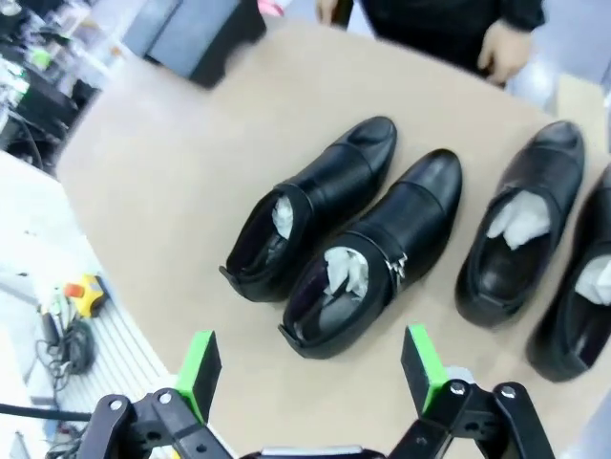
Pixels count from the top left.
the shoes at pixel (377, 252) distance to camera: 30.1 cm.
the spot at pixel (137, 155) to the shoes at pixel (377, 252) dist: 54.6 cm.
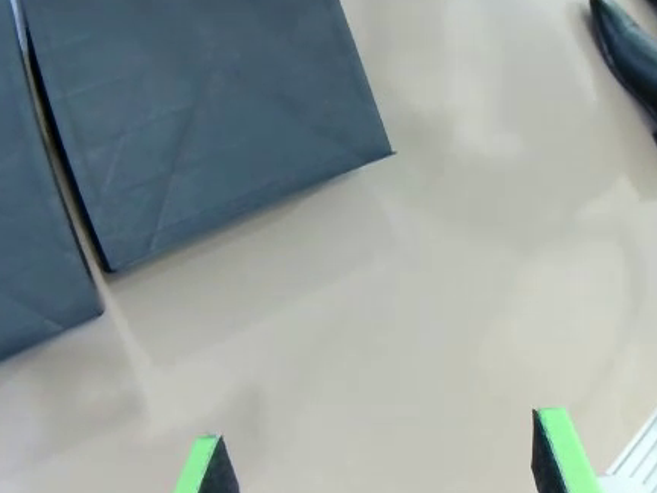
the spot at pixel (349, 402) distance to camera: 40.7 cm.
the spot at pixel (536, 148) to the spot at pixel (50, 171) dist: 44.9 cm.
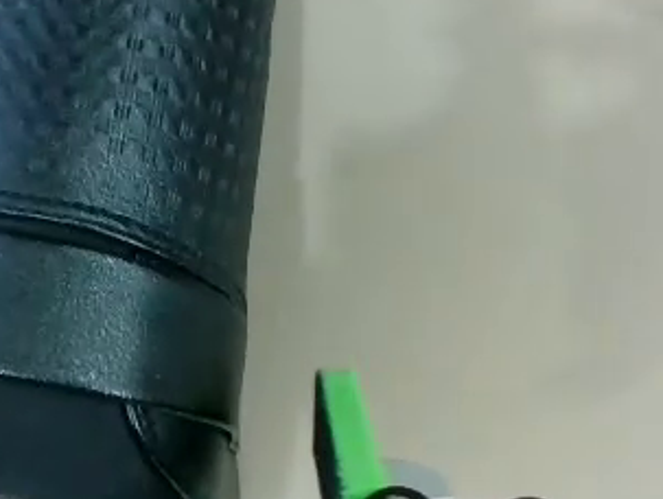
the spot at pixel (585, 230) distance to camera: 19.7 cm.
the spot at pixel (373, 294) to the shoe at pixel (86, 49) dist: 10.6 cm.
